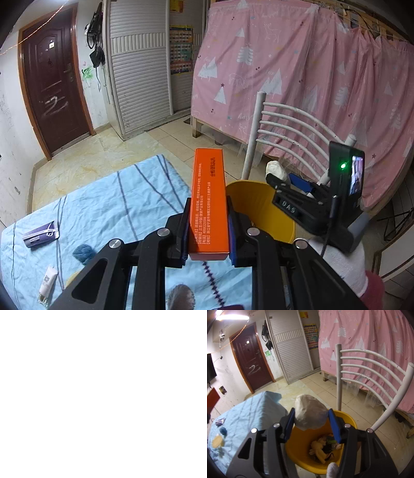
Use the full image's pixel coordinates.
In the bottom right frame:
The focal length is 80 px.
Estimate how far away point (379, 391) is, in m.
0.650
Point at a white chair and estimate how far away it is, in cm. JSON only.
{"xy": [339, 379], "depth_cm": 40.2}
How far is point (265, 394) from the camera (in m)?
0.271
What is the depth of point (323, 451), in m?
0.305
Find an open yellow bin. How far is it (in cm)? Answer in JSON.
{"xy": [300, 449], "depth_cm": 28.4}
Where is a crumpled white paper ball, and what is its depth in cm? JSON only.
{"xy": [310, 412], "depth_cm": 10.1}
